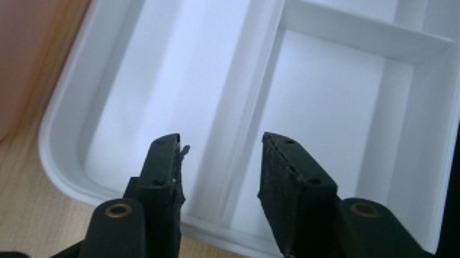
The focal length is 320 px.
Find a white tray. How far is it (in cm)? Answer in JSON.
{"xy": [315, 55], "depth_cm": 16.3}
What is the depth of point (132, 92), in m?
0.159
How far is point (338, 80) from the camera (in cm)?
16.2
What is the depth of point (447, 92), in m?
0.149
